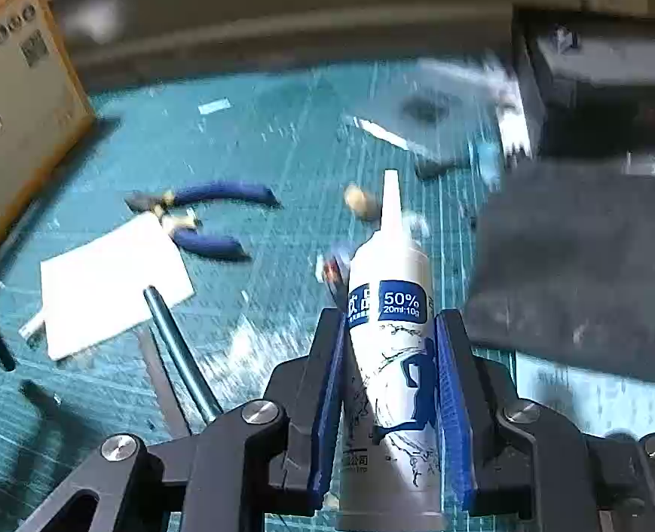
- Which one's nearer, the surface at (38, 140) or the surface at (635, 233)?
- The surface at (635, 233)
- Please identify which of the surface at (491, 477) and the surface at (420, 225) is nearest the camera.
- The surface at (491, 477)
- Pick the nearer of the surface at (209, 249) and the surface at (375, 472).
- The surface at (375, 472)
